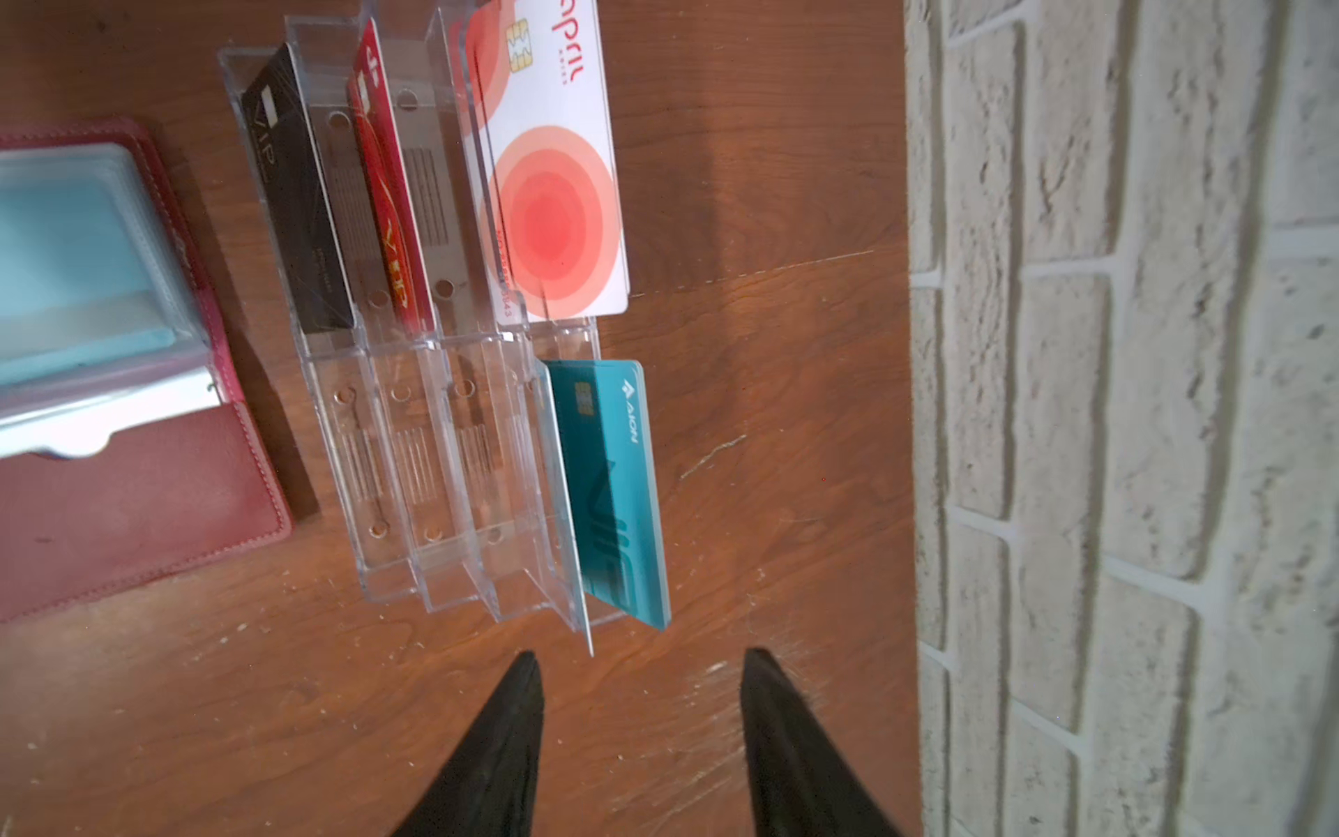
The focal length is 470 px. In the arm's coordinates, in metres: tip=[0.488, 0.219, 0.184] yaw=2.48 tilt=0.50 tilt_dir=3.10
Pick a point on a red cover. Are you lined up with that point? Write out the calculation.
Red cover: pixel (127, 515)
Where the gripper would land: (504, 452)
Offset right in the picture: about -0.144 m
Offset up in the picture: about -0.006 m
Picture right, in the arm's axes = (cos(yaw), sin(yaw)) = (cos(2.48), sin(2.48)) = (-0.789, 0.614)
Picture up, in the arm's axes = (-sin(yaw), cos(yaw)) = (-0.614, -0.789)
Move = offset right * picture right + offset up * picture up = -0.144 * (-0.789, 0.614) + (-0.006) * (-0.614, -0.789) = (0.117, -0.084) m
Target = tip + move = (0.488, 0.219) + (0.117, -0.084) = (0.605, 0.135) m
Distance to move = sqrt(0.117^2 + (-0.084)^2) = 0.144 m
Lined up (within 0.02 m)? 0.144 >= 0.02, so no
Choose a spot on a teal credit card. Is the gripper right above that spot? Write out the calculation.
Teal credit card: pixel (597, 388)
Where the gripper would land: (504, 452)
Offset right in the picture: about 0.016 m
Offset up in the picture: about 0.044 m
Picture right, in the arm's axes = (cos(yaw), sin(yaw)) = (cos(2.48), sin(2.48)) = (-0.789, 0.614)
Picture up, in the arm's axes = (-sin(yaw), cos(yaw)) = (-0.614, -0.789)
Move = offset right * picture right + offset up * picture up = 0.016 * (-0.789, 0.614) + 0.044 * (-0.614, -0.789) = (-0.040, -0.025) m
Target = tip + move = (0.488, 0.219) + (-0.040, -0.025) = (0.448, 0.194) m
Distance to move = sqrt((-0.040)^2 + (-0.025)^2) = 0.047 m
Lined up (within 0.02 m)? 0.047 >= 0.02, so no
